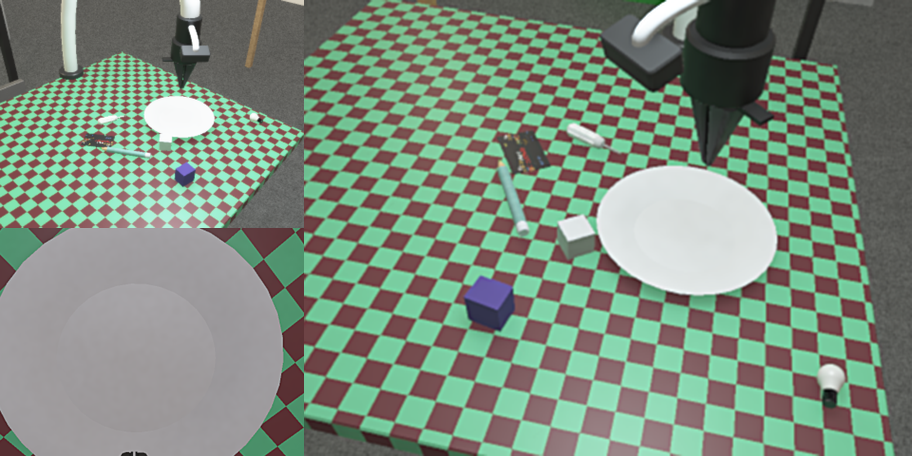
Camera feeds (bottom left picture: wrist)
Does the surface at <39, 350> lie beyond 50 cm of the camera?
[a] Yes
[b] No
b
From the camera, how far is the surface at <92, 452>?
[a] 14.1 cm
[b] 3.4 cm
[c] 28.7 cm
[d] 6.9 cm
c
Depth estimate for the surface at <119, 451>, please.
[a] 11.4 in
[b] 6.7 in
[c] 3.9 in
a
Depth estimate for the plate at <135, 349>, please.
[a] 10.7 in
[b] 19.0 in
a
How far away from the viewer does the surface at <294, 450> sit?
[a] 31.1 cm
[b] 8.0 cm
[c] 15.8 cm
a
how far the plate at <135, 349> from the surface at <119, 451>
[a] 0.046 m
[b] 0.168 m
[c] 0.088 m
c
